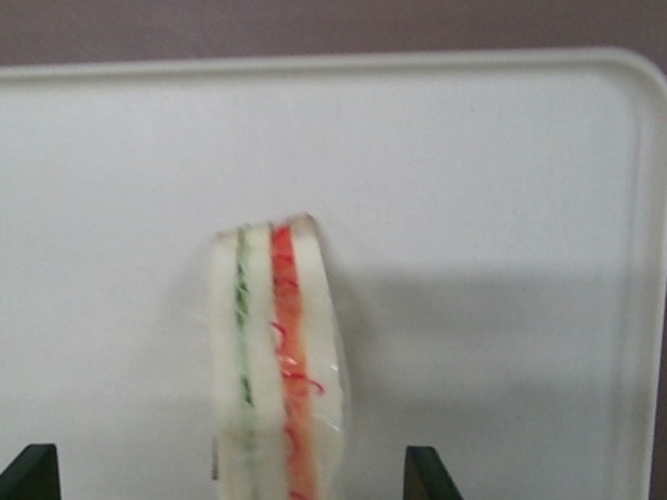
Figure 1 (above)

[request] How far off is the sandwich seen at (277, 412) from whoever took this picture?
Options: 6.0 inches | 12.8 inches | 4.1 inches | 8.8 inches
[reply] 8.8 inches
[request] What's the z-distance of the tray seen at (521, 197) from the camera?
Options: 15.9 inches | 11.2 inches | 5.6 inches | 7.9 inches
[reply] 11.2 inches
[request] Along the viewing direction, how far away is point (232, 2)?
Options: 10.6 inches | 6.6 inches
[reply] 10.6 inches
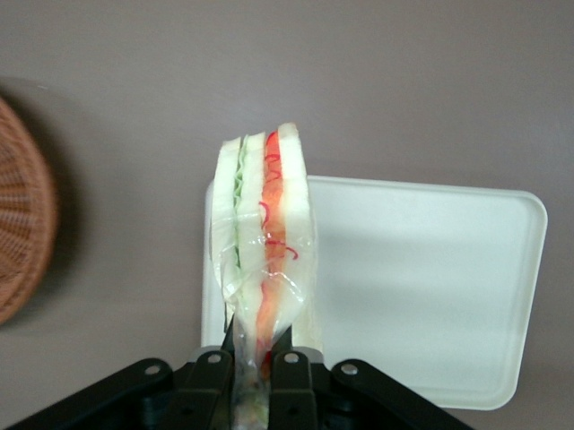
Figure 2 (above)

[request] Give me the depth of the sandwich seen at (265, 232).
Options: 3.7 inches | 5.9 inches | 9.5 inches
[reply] 5.9 inches
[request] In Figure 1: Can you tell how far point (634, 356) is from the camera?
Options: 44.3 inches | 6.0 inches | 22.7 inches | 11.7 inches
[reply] 11.7 inches
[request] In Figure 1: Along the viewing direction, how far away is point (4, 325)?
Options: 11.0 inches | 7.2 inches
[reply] 11.0 inches
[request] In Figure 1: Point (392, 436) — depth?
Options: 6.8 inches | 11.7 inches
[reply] 11.7 inches
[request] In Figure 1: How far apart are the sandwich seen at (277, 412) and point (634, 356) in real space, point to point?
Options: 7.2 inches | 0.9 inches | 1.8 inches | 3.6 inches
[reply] 7.2 inches
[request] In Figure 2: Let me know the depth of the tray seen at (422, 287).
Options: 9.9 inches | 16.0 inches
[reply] 16.0 inches
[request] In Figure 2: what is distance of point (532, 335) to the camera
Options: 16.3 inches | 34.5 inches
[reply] 16.3 inches
